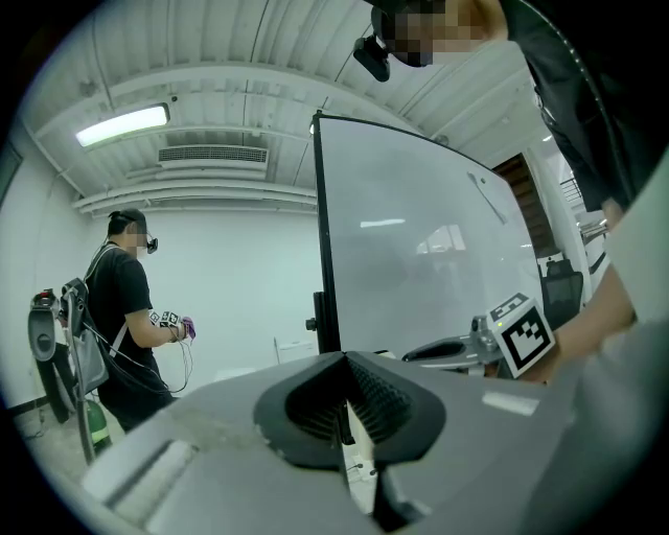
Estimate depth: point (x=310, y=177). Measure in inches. 80.5 in
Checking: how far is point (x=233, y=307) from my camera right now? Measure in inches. 71.7 in
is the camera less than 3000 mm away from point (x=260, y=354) Yes
